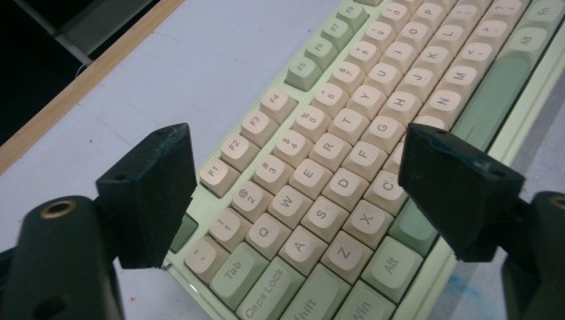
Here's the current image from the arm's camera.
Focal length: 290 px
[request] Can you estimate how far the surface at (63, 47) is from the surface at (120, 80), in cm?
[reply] Approximately 133.9 centimetres
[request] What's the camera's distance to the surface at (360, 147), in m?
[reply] Approximately 0.152 metres
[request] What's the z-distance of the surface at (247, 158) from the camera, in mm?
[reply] Approximately 168 millimetres
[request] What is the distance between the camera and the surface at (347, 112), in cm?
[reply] Approximately 16.4 centimetres
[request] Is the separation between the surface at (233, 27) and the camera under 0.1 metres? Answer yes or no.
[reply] No
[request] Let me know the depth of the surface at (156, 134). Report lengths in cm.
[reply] Approximately 9.5 centimetres
